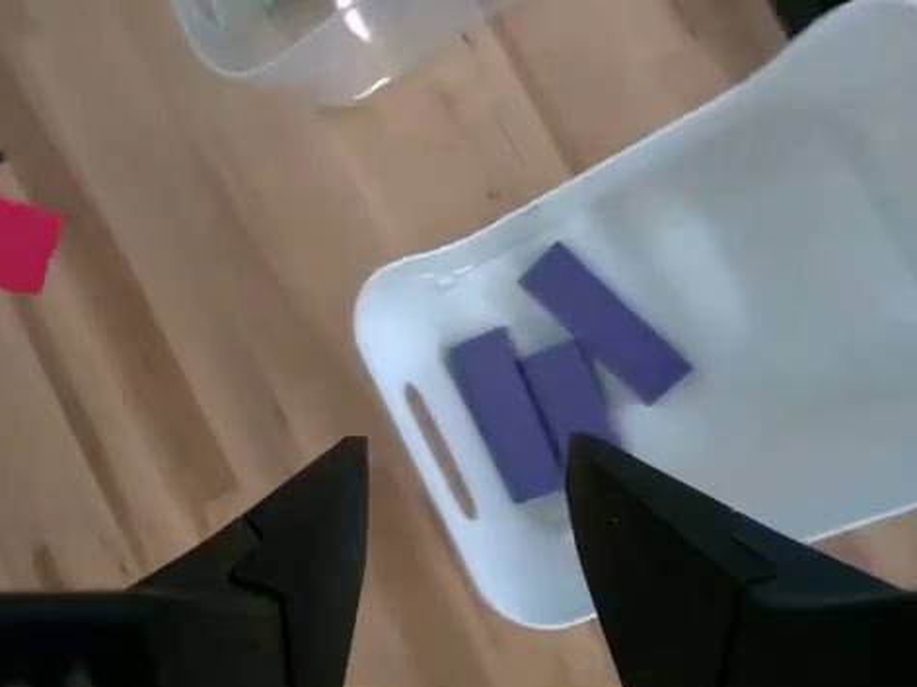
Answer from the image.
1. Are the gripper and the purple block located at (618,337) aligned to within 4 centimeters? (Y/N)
N
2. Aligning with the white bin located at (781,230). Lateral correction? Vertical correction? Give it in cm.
right 13.5 centimeters / up 1.3 centimeters
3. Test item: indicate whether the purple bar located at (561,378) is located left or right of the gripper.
right
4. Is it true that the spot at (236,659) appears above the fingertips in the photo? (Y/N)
N
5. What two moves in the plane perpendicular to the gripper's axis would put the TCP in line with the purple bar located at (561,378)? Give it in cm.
right 5.2 centimeters / down 4.9 centimeters
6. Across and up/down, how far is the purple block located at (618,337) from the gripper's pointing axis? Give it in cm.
right 7.3 centimeters / down 3.0 centimeters
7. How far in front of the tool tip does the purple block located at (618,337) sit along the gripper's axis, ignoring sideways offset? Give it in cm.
14.8 centimeters
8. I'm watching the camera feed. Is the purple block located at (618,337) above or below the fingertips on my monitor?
above
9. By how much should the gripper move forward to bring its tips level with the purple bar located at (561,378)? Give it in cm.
15.1 centimeters
